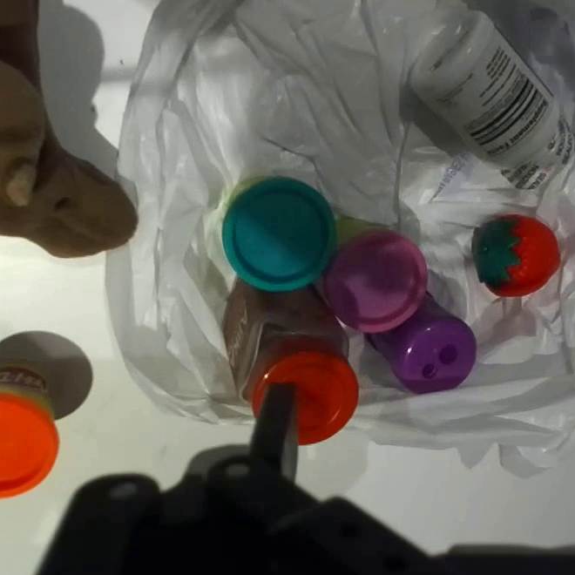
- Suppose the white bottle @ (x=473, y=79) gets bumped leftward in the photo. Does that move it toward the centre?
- Yes
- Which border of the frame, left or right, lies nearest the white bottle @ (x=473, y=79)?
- Right
